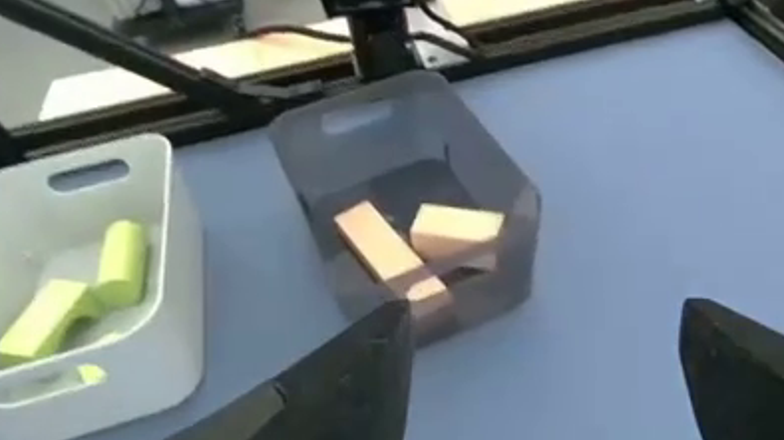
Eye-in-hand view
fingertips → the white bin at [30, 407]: 14 in
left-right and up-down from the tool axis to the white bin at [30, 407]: 10 in to the left and 7 in down
